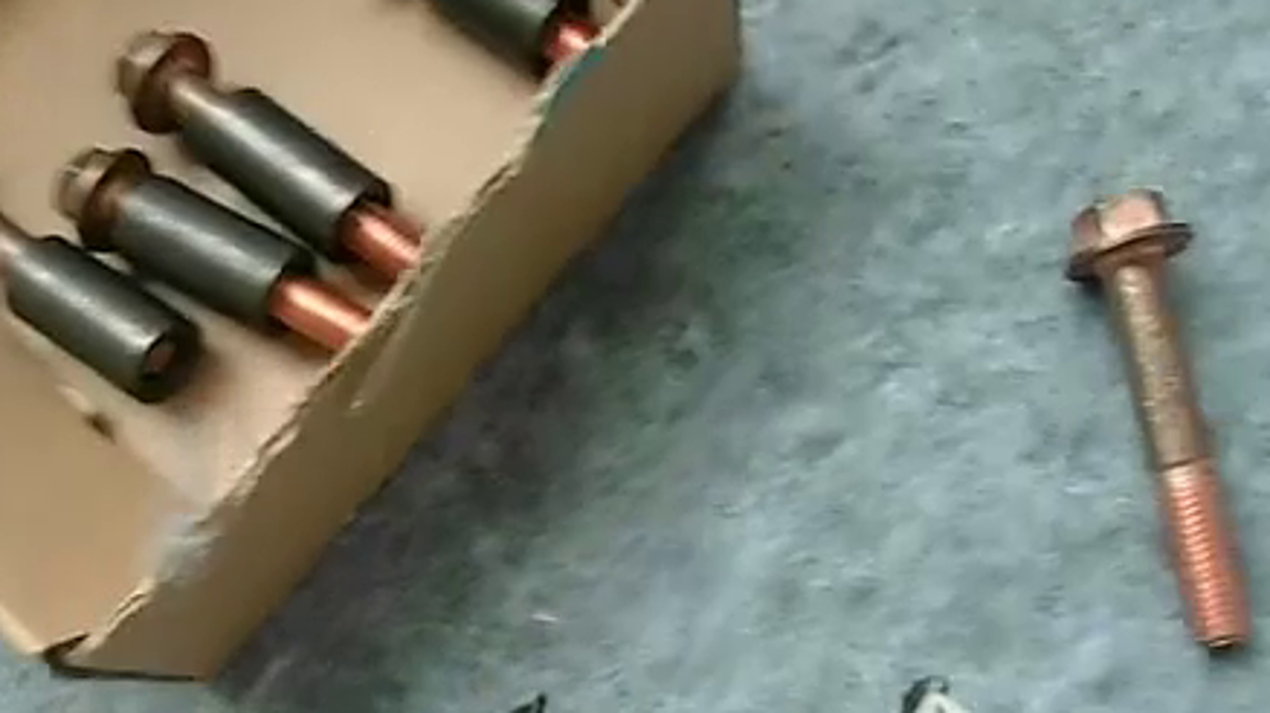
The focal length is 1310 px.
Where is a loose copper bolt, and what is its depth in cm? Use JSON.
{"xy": [1164, 418], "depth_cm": 21.2}
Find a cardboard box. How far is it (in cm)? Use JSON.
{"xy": [401, 372], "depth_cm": 21.1}
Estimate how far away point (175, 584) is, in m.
0.195
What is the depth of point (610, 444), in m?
0.234
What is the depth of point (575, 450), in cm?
23.5
